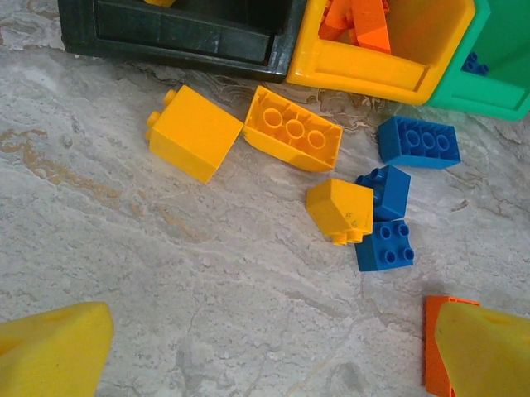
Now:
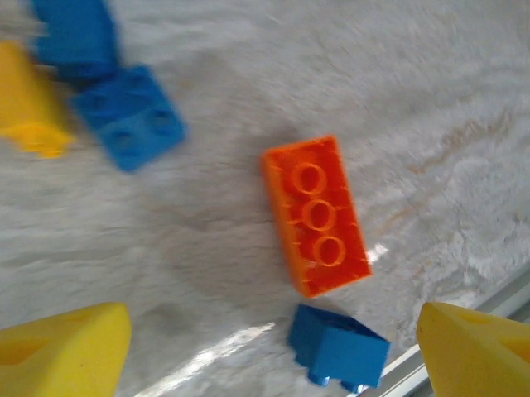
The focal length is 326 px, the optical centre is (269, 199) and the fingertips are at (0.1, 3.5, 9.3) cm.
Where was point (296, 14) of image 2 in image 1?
[458, 223]
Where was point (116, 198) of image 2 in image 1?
[350, 282]
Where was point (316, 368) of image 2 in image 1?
out of view
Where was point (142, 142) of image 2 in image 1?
[394, 260]
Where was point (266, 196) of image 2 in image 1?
[421, 320]
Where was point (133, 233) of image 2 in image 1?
[351, 308]
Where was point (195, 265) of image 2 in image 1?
[375, 346]
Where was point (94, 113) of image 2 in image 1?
[380, 235]
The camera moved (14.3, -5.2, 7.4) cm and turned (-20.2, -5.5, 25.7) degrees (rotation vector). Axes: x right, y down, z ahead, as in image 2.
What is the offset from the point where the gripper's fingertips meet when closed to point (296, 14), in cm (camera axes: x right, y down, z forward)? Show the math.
Same point in image 1: (458, 223)
Lens distortion: small
Corrected for the turn = (458, 223) rotated by (20.2, 5.5, -25.7) degrees = (484, -1)
Shift in x = 484 - 296 = 188 px
Pixels from centre = 484 - 269 = 215 px
Depth = (focal length × move right - pixels from centre × move ahead) / shift = (326 × 14.3 - 215 × 7.4) / 188 = (4661.8 - 1591) / 188 = 3070.8 / 188 = 16.3 cm
Right of the camera = (x - centre x) × depth / focal length = (296 - 269) × 16.3 / 326 = 1.4 cm
Down from the camera = (y - centre y) × depth / focal length = (14 - 199) × 16.3 / 326 = -9.2 cm
From the fingertips = (right, down, depth) - fingertips = (1.4, -9.2, 16.3) - (0.1, 3.5, 9.3) = (1.3, -12.7, 7.0) cm
If I closed now, would that point be between the fingertips? no
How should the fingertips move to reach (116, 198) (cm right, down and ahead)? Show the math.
Same point in image 1: (350, 282)
Lens distortion: small
Corrected for the turn = (350, 282) rotated by (20.2, 5.5, -25.7) degrees = (386, 118)
Shift in x = 386 - 116 = 270 px
Pixels from centre = 386 - 269 = 117 px
Depth = (focal length × move right - pixels from centre × move ahead) / shift = (326 × 14.3 - 117 × 7.4) / 270 = (4661.8 - 865.8) / 270 = 3796 / 270 = 14.1 cm
Right of the camera = (x - centre x) × depth / focal length = (116 - 269) × 14.1 / 326 = -6.6 cm
Down from the camera = (y - centre y) × depth / focal length = (198 - 199) × 14.1 / 326 = 0.0 cm
From the fingertips = (right, down, depth) - fingertips = (-6.6, 0.0, 14.1) - (0.1, 3.5, 9.3) = (-6.7, -3.5, 4.8) cm
If I closed now, would that point be between the fingertips? no
